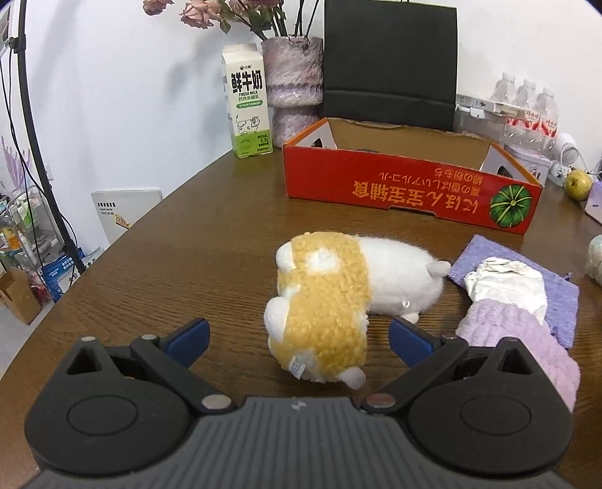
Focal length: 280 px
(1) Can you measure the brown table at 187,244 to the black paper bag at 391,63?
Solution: approximately 45.2 cm
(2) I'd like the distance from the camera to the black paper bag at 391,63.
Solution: approximately 40.4 cm
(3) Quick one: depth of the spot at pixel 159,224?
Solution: approximately 32.5 cm
